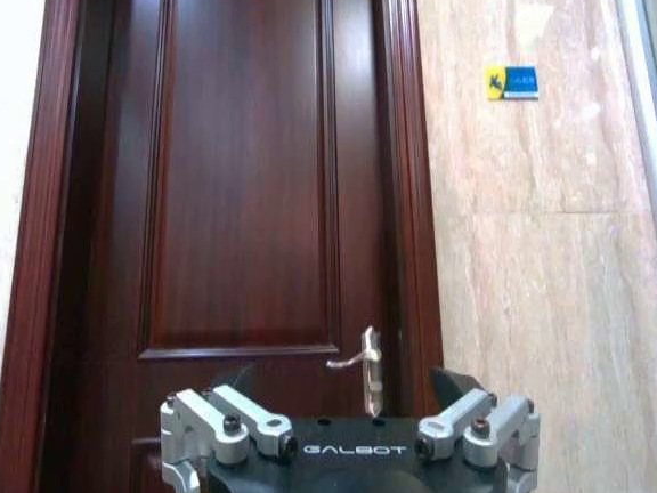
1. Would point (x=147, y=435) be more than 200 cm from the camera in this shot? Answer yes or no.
no
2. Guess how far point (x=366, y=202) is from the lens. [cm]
Somewhere near 89.8 cm.
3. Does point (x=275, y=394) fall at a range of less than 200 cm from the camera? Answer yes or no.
yes
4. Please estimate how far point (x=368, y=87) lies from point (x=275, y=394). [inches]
My estimate is 24.1 in.
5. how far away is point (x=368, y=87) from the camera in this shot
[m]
Close to 0.955 m.
